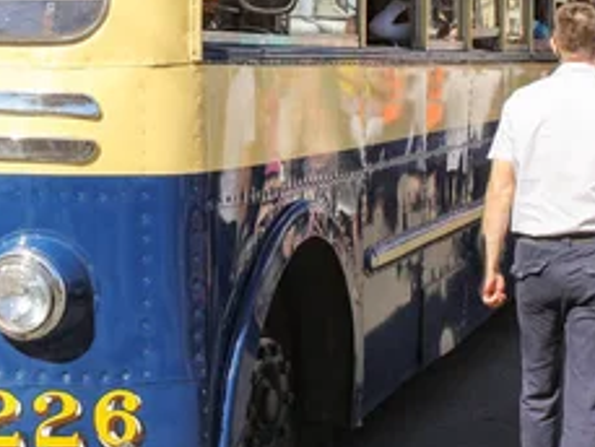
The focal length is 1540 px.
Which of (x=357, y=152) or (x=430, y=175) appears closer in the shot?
(x=357, y=152)

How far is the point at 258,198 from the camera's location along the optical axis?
4623mm

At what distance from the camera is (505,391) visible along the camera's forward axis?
7.95 meters

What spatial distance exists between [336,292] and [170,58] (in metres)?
1.56

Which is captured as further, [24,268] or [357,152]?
[357,152]

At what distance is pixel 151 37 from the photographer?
4.10m

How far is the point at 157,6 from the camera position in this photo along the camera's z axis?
410 centimetres

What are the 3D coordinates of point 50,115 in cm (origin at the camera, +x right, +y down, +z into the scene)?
(-66, -29, 411)

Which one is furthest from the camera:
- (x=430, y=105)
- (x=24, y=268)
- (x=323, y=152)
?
(x=430, y=105)

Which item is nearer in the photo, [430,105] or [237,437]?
[237,437]

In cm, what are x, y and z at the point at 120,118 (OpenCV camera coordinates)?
(-47, -28, 409)

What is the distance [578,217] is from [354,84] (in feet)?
3.07

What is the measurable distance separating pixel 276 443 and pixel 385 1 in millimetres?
1825

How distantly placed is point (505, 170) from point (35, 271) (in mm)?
1949

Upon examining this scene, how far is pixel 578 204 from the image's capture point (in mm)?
5194

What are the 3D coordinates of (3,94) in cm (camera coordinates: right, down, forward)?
(-79, -35, 412)

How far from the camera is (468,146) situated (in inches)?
304

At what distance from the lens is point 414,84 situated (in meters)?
6.44

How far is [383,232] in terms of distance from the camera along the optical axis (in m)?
6.04

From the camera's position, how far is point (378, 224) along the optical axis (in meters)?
5.95

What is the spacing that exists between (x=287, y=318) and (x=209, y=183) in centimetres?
111

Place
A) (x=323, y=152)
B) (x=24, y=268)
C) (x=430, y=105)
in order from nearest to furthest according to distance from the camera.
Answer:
1. (x=24, y=268)
2. (x=323, y=152)
3. (x=430, y=105)

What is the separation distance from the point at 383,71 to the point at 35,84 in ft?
6.91
